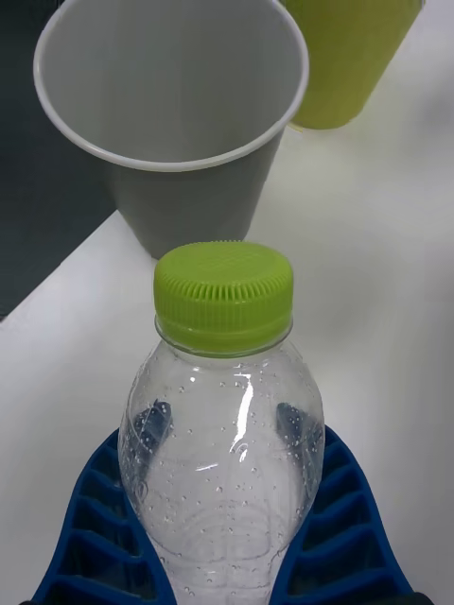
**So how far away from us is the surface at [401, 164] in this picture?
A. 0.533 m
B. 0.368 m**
A. 0.533 m

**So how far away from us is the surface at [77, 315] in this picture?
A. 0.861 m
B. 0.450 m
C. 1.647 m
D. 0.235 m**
B. 0.450 m

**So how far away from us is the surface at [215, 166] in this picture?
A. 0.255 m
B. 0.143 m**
A. 0.255 m

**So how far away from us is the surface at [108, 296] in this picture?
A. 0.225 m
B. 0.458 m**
B. 0.458 m

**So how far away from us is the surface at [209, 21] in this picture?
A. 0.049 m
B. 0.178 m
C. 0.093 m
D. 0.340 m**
D. 0.340 m

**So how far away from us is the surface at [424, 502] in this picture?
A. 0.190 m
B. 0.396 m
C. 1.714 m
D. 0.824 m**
B. 0.396 m

